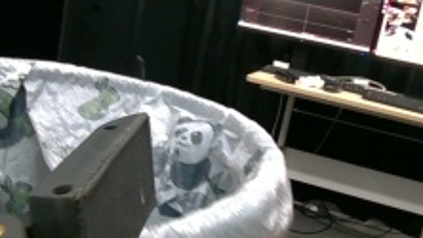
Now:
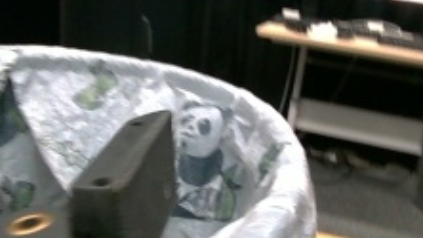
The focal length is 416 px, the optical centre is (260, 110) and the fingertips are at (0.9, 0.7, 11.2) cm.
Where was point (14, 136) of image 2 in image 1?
[20, 139]
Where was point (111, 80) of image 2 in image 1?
[113, 96]
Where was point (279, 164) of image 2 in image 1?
[262, 162]
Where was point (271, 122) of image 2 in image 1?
[256, 134]
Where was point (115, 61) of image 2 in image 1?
[118, 80]
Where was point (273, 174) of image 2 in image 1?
[257, 169]
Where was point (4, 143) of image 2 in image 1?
[10, 145]
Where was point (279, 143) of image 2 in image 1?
[262, 148]
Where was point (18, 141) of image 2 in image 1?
[22, 144]
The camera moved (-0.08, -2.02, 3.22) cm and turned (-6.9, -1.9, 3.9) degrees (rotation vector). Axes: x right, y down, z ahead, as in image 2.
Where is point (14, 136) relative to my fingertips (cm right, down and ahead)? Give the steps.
Same point in image 1: (20, 139)
Lens distortion: small
With the camera's turn undone = (20, 139) rotated by (6.9, 1.9, -3.9) degrees = (40, 104)
Shift in y = 104 - 136 = -32 px
Pixels from centre = 104 - 110 = -6 px
Depth = (focal length * move down - pixels from centre * move ahead) / shift = (416 * (-2.02) - (-6) * 3.22) / (-32) = (-840.32 - (-19.32)) / (-32) = -821 / (-32) = 25.7 cm
Right of the camera = (x - centre x) * depth / focal length = (14 - 260) * 25.7 / 416 = -15.2 cm
Down from the camera = (y - centre y) * depth / focal length = (136 - 110) * 25.7 / 416 = 1.6 cm
Offset = (right, down, depth) - fingertips = (-15.2, 1.6, 25.7) - (0.9, 0.7, 11.2) = (-16.1, 0.9, 14.5) cm
Would the fingertips close on that exact spot? no
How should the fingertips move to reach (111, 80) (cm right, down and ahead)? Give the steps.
Same point in image 1: (113, 96)
Lens distortion: small
With the camera's turn undone = (113, 96) rotated by (6.9, 1.9, -3.9) degrees = (125, 55)
Shift in y = 55 - 80 = -25 px
Pixels from centre = 55 - 110 = -55 px
Depth = (focal length * move down - pixels from centre * move ahead) / shift = (416 * (-2.02) - (-55) * 3.22) / (-25) = (-840.32 - (-177.1)) / (-25) = -663.22 / (-25) = 26.5 cm
Right of the camera = (x - centre x) * depth / focal length = (111 - 260) * 26.5 / 416 = -9.5 cm
Down from the camera = (y - centre y) * depth / focal length = (80 - 110) * 26.5 / 416 = -1.9 cm
Offset = (right, down, depth) - fingertips = (-9.5, -1.9, 26.5) - (0.9, 0.7, 11.2) = (-10.4, -2.6, 15.3) cm
Would the fingertips close on that exact spot? no
